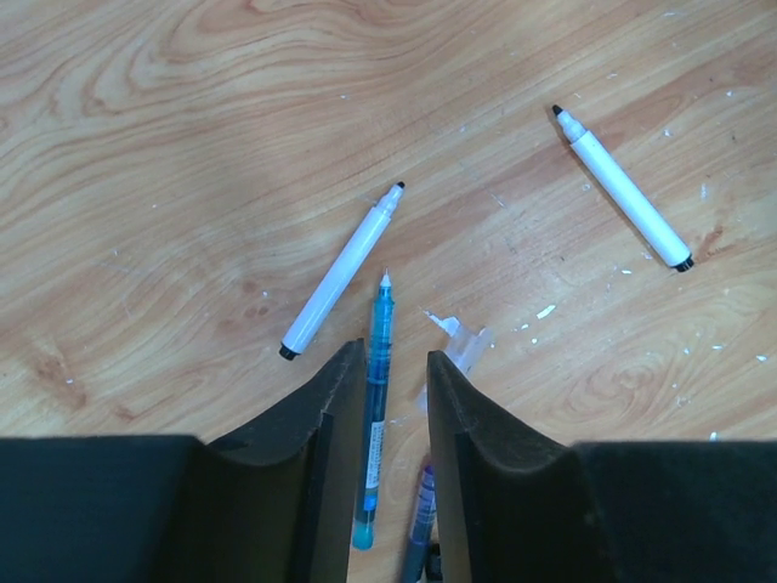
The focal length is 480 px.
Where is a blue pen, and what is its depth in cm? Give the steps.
Position in the image: (375, 401)
Edges: (363, 549), (386, 271)
Apparent size = √((386 − 363)² + (549 − 271)²) = 279 px
Actual size ≈ 12.1 cm
Depth = focal length × actual size / apparent size = 480 × 12.1 / 279 = 20.8 cm
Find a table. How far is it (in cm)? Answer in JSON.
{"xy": [182, 146], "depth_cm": 18.9}
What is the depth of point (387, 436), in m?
0.208
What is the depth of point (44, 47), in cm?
18.2
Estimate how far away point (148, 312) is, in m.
0.197
